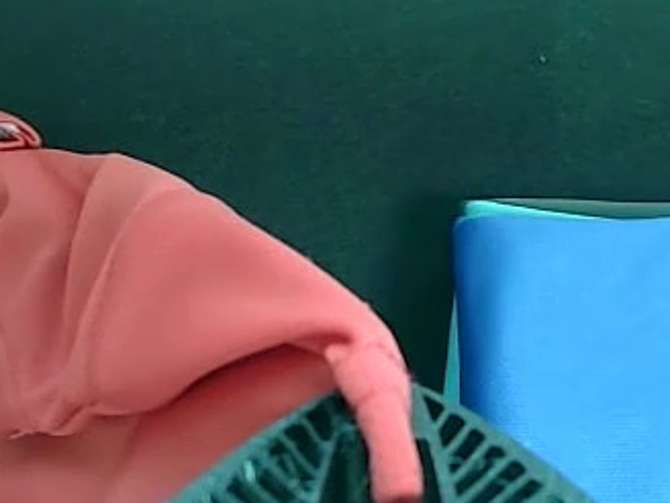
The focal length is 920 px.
**Question:** Tell me if the point at (x=556, y=70) is beyond 20 cm from the camera.
**Answer:** Yes.

**Question:** What distance is the point at (x=362, y=219) from the camera at? Answer in cm. No need to be exact. Digits only.
**Answer:** 34

**Question:** What's the camera's distance to the point at (x=213, y=483)? Answer in cm. No need to be exact. Digits only.
**Answer:** 11

